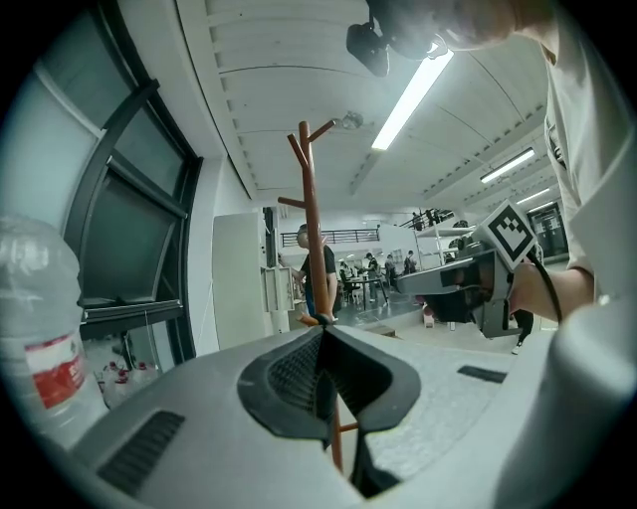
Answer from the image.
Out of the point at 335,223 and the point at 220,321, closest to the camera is the point at 220,321.
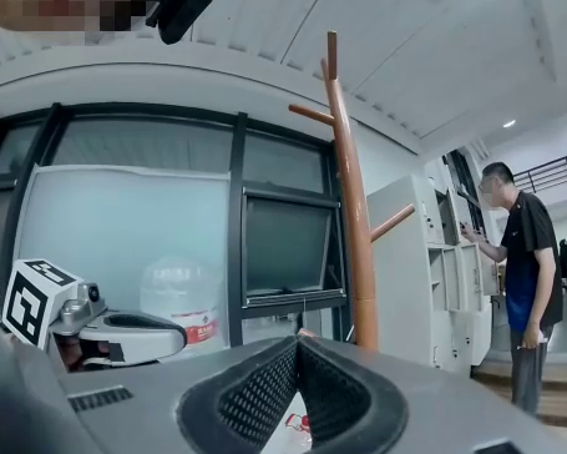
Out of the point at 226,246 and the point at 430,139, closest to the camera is the point at 226,246.
